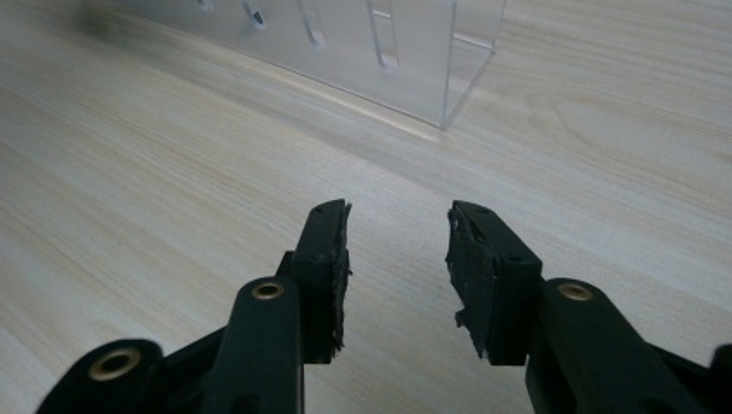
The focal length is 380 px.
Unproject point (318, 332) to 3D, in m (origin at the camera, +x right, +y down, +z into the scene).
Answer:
(-0.010, 0.026, 0.078)

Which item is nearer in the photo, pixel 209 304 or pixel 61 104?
pixel 209 304

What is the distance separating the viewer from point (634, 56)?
192 mm

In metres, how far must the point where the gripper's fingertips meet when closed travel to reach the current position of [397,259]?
0.046

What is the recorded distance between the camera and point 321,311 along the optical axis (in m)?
0.077

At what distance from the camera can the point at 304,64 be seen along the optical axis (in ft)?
0.654

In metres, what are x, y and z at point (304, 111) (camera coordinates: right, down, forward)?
(-0.032, -0.051, 0.199)

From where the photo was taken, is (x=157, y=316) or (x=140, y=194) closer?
(x=157, y=316)

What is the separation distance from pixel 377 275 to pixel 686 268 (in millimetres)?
118

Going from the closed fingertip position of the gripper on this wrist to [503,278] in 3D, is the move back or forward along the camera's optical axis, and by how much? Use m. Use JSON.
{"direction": "back", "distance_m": 0.040}

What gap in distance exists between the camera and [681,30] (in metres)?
0.197

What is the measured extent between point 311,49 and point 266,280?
144mm

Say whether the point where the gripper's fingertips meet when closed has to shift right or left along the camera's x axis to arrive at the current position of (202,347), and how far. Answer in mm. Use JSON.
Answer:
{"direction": "left", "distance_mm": 38}

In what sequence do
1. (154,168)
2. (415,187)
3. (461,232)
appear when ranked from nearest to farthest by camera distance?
(461,232) → (415,187) → (154,168)

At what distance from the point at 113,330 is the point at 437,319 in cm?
13.4

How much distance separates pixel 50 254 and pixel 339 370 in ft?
0.490

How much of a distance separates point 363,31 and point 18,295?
0.633 feet

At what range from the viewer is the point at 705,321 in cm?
13.3

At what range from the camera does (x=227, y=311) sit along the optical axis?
15.4 centimetres

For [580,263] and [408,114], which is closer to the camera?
[580,263]

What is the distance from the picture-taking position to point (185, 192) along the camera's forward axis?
0.603 ft

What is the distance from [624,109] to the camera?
178 mm

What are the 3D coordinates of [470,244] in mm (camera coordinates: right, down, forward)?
(25, 8, 87)

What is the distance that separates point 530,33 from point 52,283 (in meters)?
0.271

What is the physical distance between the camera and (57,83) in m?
0.233

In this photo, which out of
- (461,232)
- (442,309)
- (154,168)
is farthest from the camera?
(154,168)

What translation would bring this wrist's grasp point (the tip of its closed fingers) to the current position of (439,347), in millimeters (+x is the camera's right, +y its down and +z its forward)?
(19, 44, 26)
